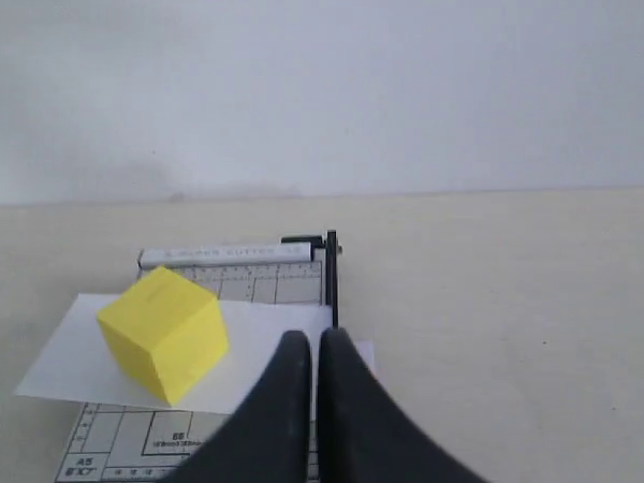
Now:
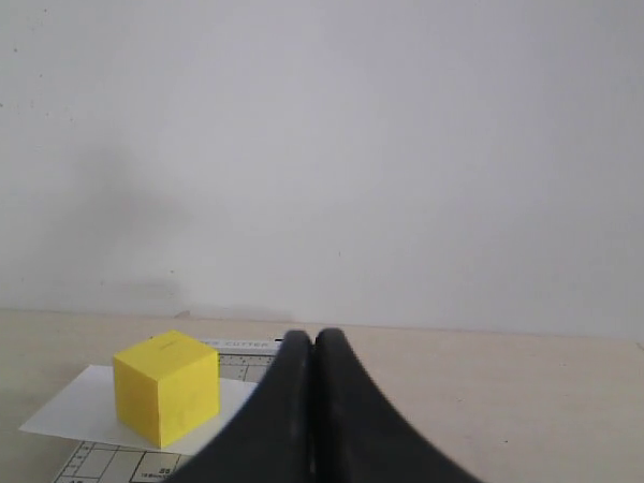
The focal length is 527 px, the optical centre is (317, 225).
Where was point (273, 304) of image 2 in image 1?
[274, 181]
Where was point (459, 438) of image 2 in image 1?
[493, 341]
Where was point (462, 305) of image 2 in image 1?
[491, 165]
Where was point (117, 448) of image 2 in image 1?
[123, 409]
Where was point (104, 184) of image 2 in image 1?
[45, 60]
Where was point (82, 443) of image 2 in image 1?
[85, 406]
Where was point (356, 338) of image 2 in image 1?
[372, 214]
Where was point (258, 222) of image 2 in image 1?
[243, 92]
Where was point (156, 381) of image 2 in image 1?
[149, 351]
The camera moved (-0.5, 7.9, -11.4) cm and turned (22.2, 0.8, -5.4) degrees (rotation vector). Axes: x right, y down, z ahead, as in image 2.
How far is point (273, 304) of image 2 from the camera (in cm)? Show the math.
Match in image 1: (274, 181)
Lens distortion: small
With the camera's turn undone = (274, 181) rotated by (-22.2, -0.8, 5.4) degrees = (259, 386)
Parallax in y = 386 − 304 = 82 px
Pixels from centre = 386 − 225 = 161 px
Depth = (focal length × move down − pixels from centre × move ahead) ÷ parallax = (527 × 7.9 − 161 × (-11.4)) ÷ 82 = (4163.3 − (-1835.4)) ÷ 82 = 5998.7 ÷ 82 = 73.2 cm
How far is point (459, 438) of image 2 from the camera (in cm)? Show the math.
Match in image 1: (493, 341)
Lens distortion: small
With the camera's turn undone = (493, 341) rotated by (-22.2, -0.8, 5.4) degrees = (493, 608)
Parallax in y = 608 − 438 = 170 px
Pixels from centre = 608 − 225 = 383 px
Depth = (focal length × move down − pixels from centre × move ahead) ÷ parallax = (527 × 7.9 − 383 × (-11.4)) ÷ 170 = (4163.3 − (-4366.2)) ÷ 170 = 8529.5 ÷ 170 = 50.2 cm
